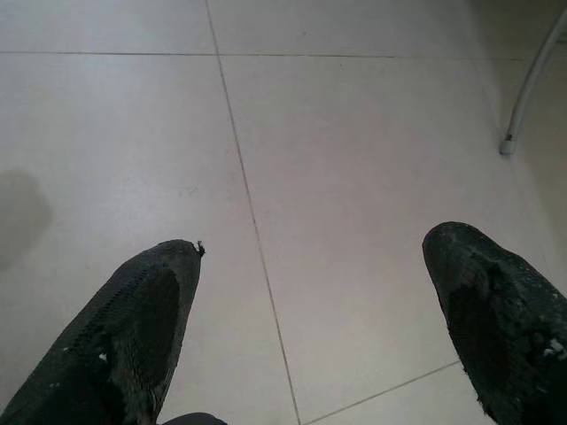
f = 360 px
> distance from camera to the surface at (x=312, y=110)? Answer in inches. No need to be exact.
25
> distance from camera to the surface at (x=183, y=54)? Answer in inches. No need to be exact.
23
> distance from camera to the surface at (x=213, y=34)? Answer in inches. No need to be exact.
24
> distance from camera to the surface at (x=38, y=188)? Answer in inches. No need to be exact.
18
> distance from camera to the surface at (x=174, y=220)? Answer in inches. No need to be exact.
20
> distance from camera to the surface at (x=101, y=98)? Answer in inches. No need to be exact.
20
